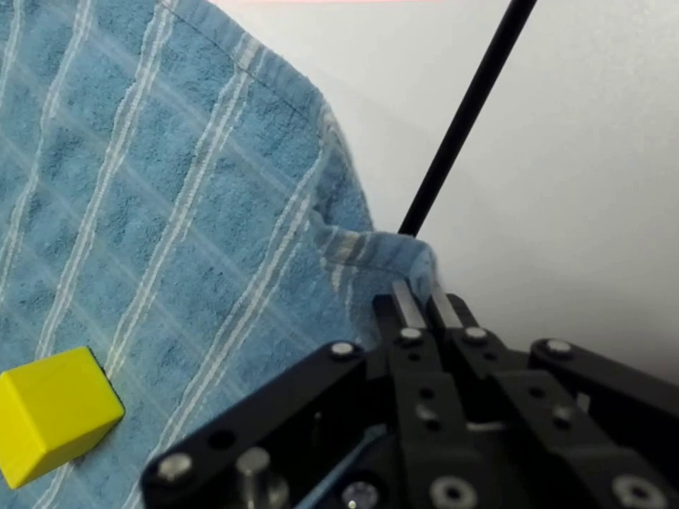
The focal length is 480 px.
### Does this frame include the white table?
Yes.

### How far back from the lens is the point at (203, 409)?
Maybe 24.7 cm.

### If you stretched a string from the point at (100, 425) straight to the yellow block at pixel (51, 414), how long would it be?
Somewhere around 2.6 cm.

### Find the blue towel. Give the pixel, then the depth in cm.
(158, 212), 24.6 cm

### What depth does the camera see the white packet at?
I can't see the white packet here.

